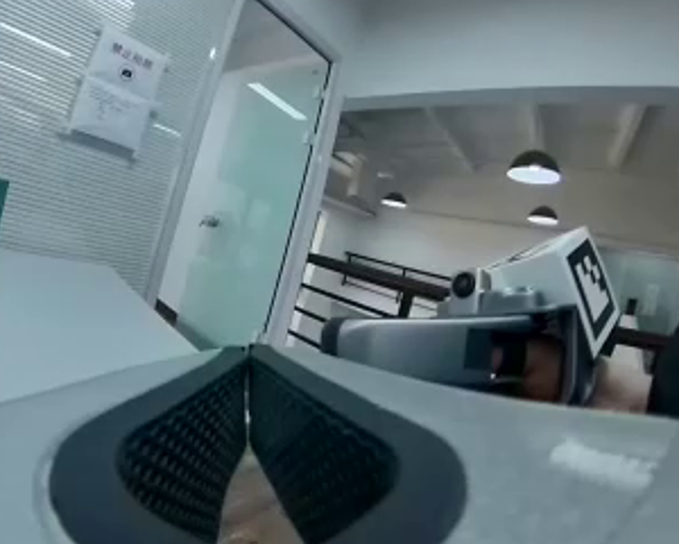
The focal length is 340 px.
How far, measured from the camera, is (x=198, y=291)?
2422mm

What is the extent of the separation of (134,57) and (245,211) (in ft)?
4.140

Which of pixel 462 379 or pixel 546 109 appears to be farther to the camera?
pixel 546 109

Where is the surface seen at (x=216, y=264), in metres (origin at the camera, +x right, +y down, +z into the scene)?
(-0.861, -0.033, 2.336)

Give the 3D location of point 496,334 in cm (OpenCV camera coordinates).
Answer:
(8.8, 3.7, 19.8)

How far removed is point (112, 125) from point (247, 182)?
3.661 ft

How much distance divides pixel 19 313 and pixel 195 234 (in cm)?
175.5

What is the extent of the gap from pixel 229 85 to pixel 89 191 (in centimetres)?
127.2

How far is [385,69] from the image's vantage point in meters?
2.224

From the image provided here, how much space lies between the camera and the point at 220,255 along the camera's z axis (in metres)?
2.318

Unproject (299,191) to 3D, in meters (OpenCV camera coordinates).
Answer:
(-0.262, -0.545, 2.297)

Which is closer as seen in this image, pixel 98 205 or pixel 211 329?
pixel 98 205

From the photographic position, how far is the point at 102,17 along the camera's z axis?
0.908 m

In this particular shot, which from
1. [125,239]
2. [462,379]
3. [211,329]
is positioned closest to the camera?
[462,379]

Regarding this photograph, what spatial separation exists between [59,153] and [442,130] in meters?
5.040

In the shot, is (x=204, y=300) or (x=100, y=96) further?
(x=204, y=300)

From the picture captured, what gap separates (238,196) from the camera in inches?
85.63

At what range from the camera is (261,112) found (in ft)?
6.927

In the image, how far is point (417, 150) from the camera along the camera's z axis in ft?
18.492

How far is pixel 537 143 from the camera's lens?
4.906 meters

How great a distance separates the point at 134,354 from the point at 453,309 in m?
0.675

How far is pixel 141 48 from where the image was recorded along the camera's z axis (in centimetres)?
108.5

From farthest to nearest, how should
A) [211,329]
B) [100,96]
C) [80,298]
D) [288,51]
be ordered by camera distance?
[211,329]
[288,51]
[100,96]
[80,298]
